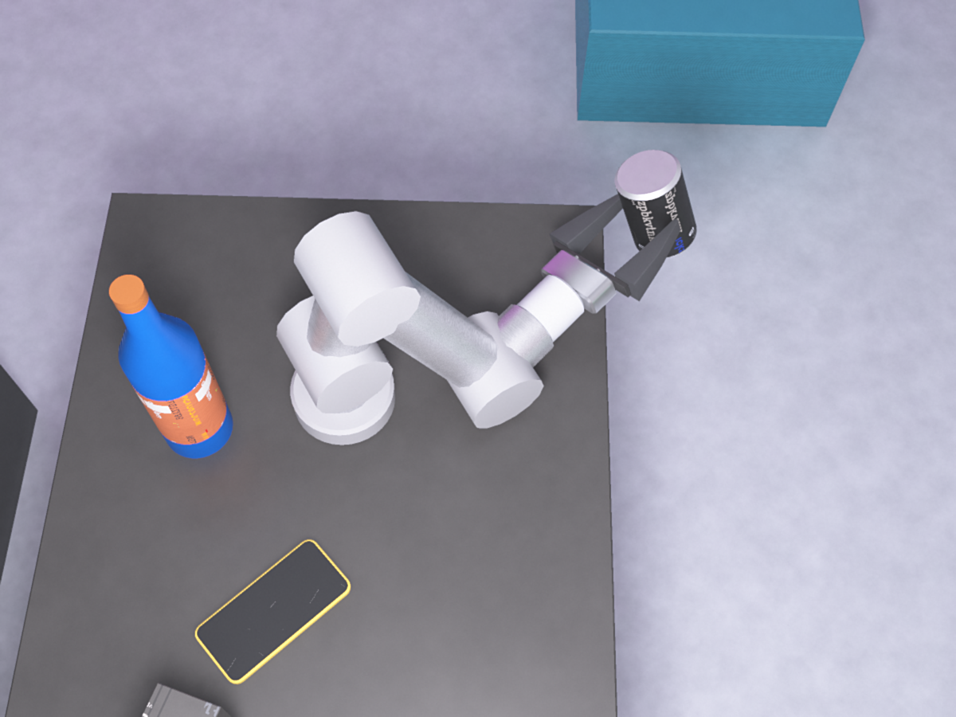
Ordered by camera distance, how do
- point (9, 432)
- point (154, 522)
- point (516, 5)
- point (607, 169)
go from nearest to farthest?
point (154, 522) < point (9, 432) < point (607, 169) < point (516, 5)

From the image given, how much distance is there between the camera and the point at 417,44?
2.426 meters

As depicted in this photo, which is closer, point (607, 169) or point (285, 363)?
point (285, 363)

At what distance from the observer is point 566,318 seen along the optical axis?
1243 mm

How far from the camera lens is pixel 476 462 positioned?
4.101 ft

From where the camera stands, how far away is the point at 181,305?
133.5 cm

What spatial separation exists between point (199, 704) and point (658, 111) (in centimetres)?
165.1

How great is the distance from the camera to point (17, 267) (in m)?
2.170

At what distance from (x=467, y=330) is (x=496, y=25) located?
145.7cm

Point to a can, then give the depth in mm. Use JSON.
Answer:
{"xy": [655, 198], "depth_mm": 1238}

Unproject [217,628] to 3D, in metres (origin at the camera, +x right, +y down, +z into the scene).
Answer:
(-0.264, 0.274, 1.157)

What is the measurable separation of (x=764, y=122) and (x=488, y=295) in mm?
1204

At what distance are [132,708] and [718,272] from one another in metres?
1.416

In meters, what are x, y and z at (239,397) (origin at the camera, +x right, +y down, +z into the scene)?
(-0.268, 0.043, 1.283)

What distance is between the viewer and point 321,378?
3.706 feet

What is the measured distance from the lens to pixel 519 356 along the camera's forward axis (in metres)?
1.218

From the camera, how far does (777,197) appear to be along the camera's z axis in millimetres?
2258

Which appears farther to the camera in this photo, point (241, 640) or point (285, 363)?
point (285, 363)
